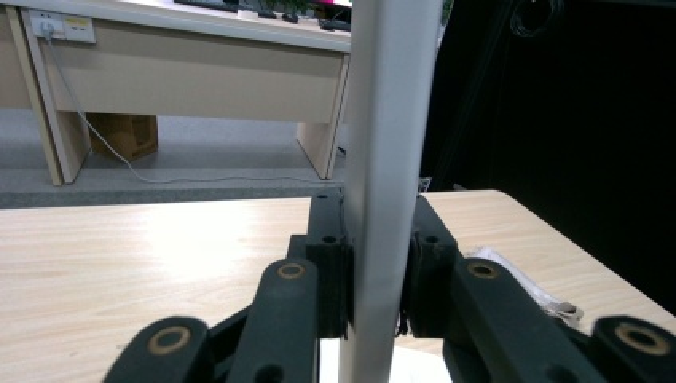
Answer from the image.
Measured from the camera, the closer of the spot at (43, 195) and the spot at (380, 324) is the spot at (380, 324).
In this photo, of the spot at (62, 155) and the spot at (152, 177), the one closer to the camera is the spot at (62, 155).
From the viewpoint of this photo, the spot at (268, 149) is 2.15 m away.
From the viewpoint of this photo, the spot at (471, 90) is 1.42 m away.
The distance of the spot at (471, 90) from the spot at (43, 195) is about 1.80 m.
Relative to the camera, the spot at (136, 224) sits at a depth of 0.40 m.
